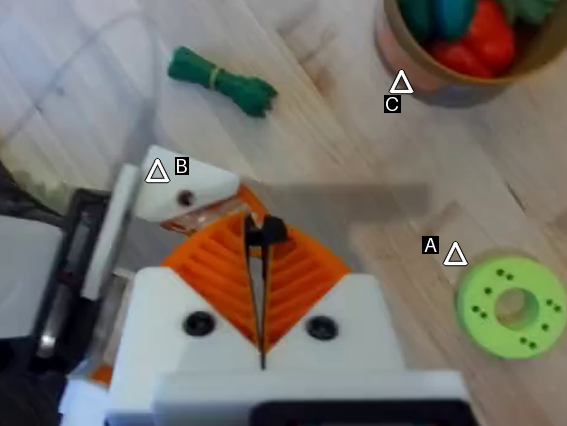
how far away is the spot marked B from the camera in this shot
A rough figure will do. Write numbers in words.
nine inches
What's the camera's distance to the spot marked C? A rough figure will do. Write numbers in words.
sixteen inches
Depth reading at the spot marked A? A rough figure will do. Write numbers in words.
sixteen inches
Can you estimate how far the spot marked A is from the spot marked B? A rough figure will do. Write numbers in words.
twelve inches
